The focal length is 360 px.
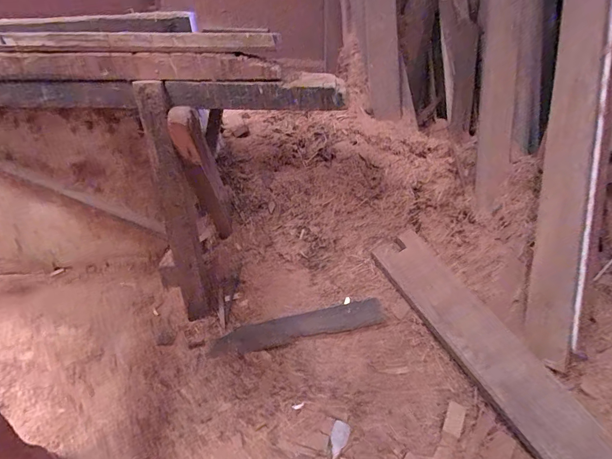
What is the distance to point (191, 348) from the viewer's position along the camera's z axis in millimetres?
965

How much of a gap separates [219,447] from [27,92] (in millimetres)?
909

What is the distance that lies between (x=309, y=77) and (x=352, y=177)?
0.36 metres

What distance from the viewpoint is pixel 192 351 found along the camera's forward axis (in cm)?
96.1

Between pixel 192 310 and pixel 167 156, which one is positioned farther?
pixel 192 310

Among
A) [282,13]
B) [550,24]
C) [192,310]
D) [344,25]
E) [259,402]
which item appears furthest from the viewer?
[282,13]

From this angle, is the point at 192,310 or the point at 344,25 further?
the point at 344,25

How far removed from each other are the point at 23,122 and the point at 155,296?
62.9 cm

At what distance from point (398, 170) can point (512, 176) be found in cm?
35.4

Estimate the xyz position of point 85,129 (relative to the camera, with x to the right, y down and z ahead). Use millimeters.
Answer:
(-648, -294, 1048)

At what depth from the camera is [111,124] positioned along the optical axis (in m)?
1.05

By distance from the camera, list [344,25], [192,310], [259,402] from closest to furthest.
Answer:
[259,402], [192,310], [344,25]

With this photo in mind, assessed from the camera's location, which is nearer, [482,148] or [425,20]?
[482,148]

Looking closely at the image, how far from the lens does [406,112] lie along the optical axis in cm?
128.7

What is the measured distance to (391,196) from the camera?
42.98 inches

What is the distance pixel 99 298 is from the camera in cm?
118.2

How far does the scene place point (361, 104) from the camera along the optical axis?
4.146 ft

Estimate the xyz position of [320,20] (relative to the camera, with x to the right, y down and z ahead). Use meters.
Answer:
(0.078, -1.102, 1.886)

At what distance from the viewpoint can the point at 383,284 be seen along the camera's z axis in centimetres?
103.3

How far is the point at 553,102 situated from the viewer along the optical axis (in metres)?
1.10

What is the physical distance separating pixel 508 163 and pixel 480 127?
10.40 inches

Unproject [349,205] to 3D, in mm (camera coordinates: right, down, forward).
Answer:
(132, -72, 1087)

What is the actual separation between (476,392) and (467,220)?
481 mm
